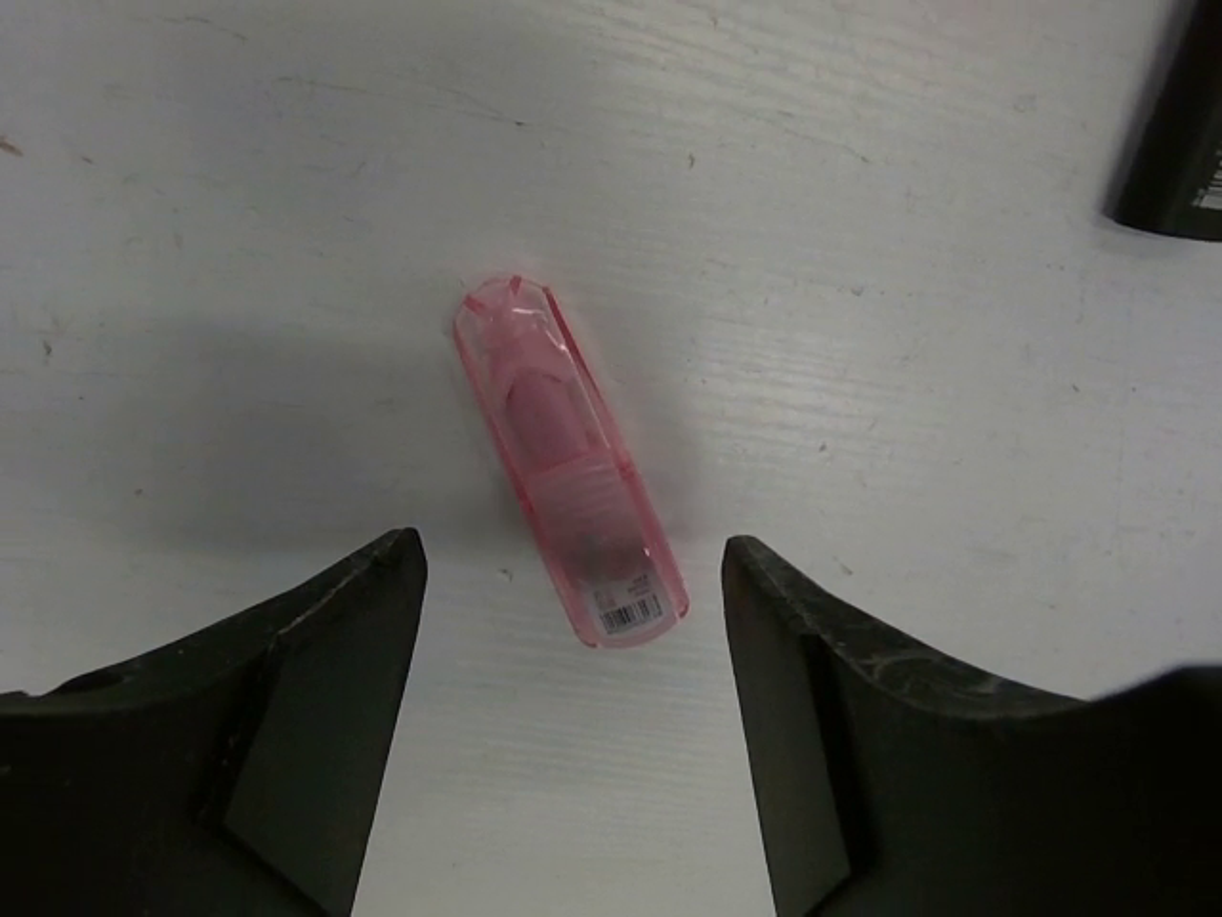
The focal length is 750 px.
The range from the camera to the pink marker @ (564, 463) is 148 mm.
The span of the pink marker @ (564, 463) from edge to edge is 24 mm.
